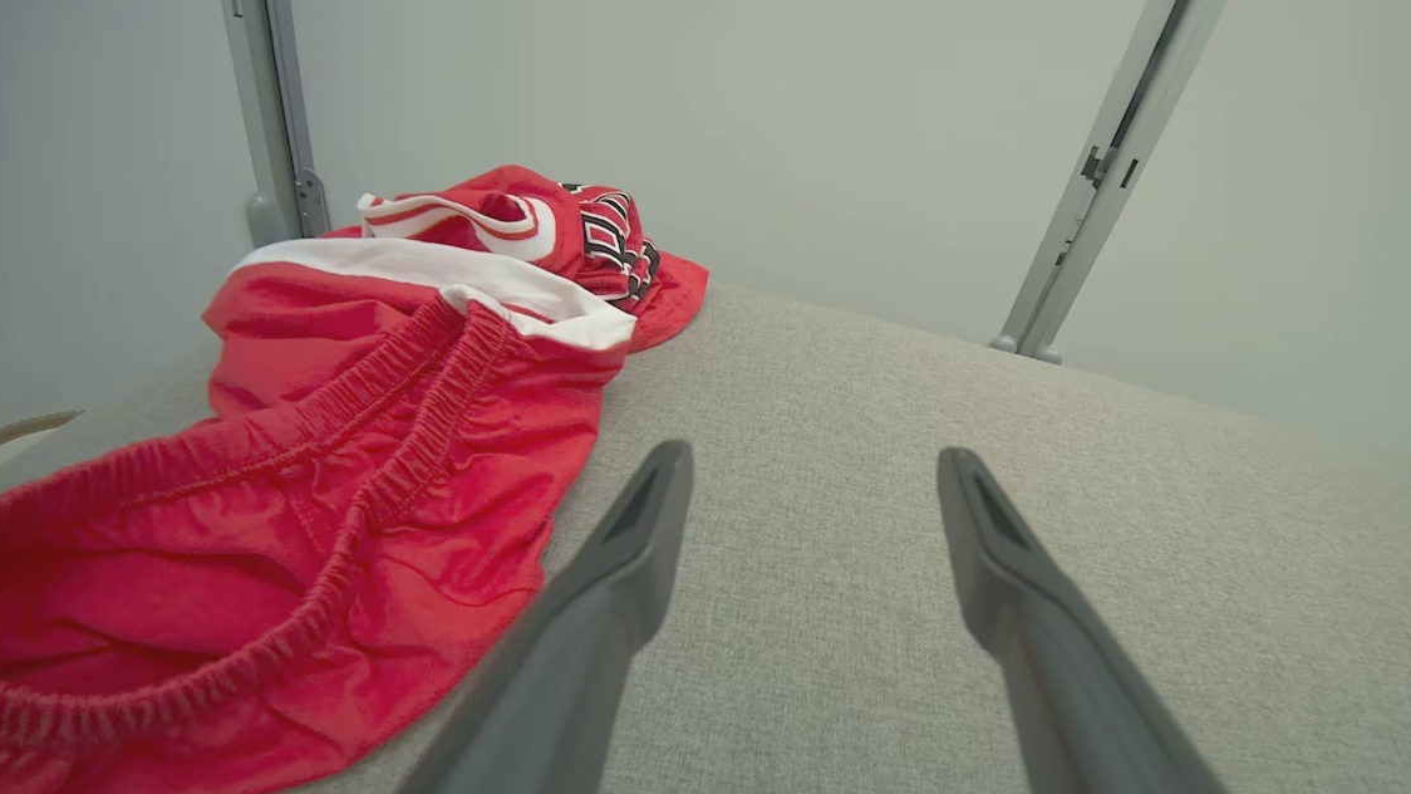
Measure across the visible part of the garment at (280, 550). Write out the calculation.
Actual span ≈ 10.5 cm
Edges: (172, 436), (428, 706)
Apparent span = sqrt((428 - 172)^2 + (706 - 436)^2) = 372 px
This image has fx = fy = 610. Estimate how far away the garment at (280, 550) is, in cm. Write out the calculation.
Distance = focal length * actual span / apparent span = 610 * 10.5 / 372 = 17.2 cm
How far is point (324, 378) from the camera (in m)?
0.213
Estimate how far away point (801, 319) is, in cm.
45.9
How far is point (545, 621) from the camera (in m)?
0.070
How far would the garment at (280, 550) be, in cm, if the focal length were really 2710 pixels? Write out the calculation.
Distance = focal length * actual span / apparent span = 2710 * 10.5 / 372 = 76.5 cm
